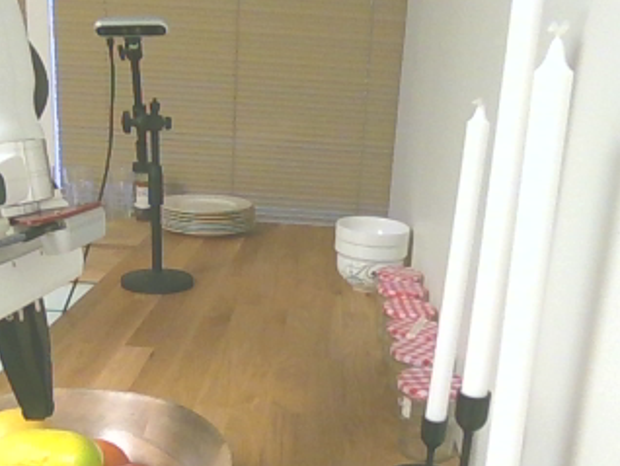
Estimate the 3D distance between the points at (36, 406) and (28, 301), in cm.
8.6
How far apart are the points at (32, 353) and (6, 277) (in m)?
0.072
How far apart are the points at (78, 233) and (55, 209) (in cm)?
4.1
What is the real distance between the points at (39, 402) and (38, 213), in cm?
15.2
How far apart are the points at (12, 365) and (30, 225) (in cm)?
11.2
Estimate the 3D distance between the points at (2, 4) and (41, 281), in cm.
20.5
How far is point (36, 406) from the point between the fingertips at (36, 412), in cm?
1.4
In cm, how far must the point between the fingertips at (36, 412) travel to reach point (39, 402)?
1.9
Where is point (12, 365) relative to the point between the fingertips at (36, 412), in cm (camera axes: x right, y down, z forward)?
-1.1, -4.0, -2.5
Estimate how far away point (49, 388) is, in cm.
63.1
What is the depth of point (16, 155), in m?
0.550
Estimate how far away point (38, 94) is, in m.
0.665
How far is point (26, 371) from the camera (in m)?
0.606
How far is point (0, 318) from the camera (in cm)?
58.6
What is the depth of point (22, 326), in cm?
59.6
